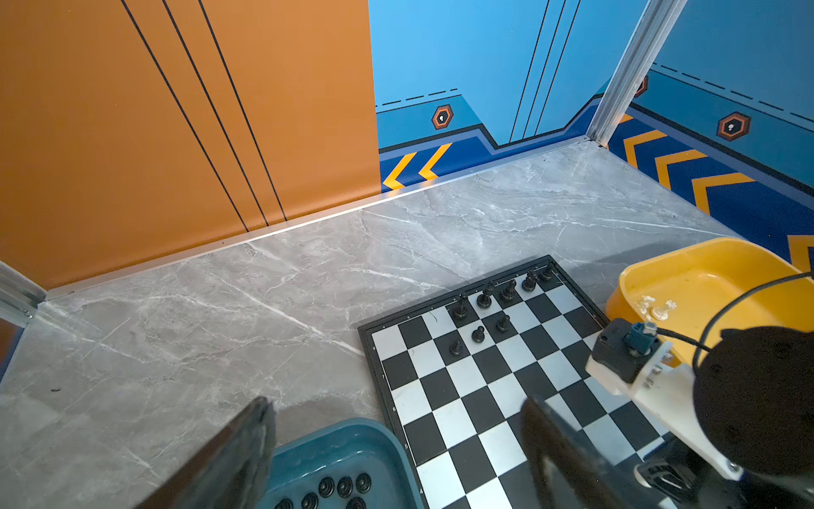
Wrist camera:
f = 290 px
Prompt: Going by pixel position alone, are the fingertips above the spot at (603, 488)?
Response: Yes

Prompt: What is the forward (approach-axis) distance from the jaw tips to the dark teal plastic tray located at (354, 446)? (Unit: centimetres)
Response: 12.0 centimetres

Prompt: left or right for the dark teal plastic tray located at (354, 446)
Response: Left

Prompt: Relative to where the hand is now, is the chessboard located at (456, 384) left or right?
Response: Right

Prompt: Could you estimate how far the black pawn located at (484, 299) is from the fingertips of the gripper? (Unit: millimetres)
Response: 324 millimetres

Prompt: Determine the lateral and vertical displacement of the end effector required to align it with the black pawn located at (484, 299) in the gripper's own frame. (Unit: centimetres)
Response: Right 12.5 centimetres, down 14.7 centimetres

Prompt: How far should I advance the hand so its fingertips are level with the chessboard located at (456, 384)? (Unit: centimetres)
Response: 17.0 centimetres

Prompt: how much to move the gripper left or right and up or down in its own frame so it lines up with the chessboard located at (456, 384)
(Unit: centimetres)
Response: Right 7.2 centimetres, down 19.4 centimetres

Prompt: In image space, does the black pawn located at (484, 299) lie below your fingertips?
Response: No

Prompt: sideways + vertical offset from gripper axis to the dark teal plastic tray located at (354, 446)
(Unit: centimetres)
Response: Left 4.2 centimetres, down 21.9 centimetres

